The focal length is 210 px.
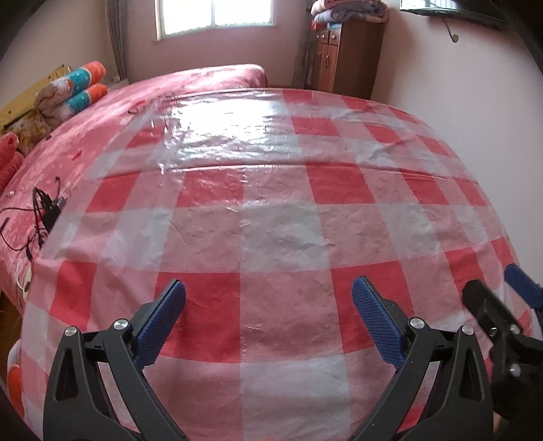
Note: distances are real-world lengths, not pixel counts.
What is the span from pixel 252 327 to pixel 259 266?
0.04 metres

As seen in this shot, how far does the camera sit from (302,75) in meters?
1.92

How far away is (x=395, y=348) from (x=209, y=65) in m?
2.71

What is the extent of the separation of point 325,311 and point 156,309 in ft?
0.30

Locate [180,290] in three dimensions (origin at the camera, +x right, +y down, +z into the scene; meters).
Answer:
(-0.049, 0.038, 0.104)

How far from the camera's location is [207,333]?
0.330ft

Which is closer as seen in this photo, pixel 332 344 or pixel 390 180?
pixel 332 344

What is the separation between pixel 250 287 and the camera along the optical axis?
0.12 metres

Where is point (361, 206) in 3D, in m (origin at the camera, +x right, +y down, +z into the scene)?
(0.078, -0.012, 0.161)

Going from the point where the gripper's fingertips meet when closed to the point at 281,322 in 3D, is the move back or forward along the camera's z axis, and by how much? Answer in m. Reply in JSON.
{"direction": "back", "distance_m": 0.024}

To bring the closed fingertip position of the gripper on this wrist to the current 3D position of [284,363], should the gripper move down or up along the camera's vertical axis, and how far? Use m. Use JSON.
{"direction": "down", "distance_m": 0.041}

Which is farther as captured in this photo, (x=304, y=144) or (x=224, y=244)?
(x=304, y=144)

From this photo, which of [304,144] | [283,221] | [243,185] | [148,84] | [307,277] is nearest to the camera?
[307,277]

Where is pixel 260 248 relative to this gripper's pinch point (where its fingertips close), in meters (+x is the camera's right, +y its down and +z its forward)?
(-0.005, -0.017, 0.005)

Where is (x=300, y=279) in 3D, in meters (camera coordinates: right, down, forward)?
(0.020, 0.036, 0.123)

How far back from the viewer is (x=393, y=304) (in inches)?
3.07

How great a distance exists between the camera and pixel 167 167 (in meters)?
0.19

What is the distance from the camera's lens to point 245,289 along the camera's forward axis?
118 millimetres

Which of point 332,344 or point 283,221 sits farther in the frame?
point 283,221

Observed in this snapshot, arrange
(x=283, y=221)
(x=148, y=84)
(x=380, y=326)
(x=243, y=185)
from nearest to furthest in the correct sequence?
(x=380, y=326) → (x=283, y=221) → (x=243, y=185) → (x=148, y=84)

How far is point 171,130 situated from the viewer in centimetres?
24.0

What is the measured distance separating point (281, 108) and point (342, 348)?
30.4 cm

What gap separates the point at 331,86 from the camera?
4.038 ft

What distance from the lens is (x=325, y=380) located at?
85 mm

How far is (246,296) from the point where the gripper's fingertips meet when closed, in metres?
0.02

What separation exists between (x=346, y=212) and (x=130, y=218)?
0.588 feet

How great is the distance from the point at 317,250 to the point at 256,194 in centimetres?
6.7
